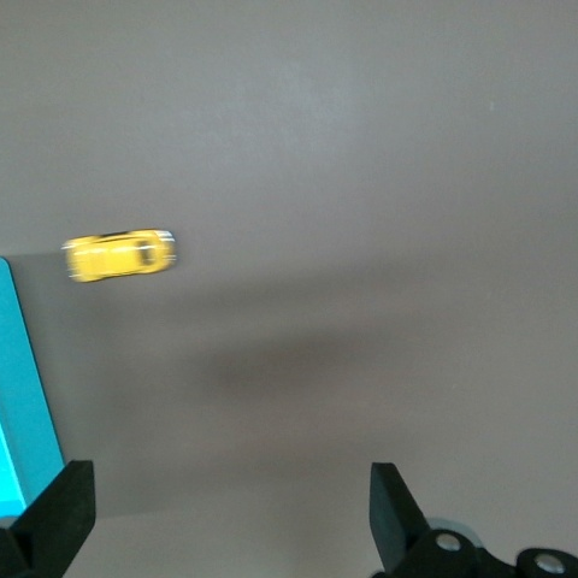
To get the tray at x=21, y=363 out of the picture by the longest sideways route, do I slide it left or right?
right

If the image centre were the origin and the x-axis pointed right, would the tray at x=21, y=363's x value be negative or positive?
negative

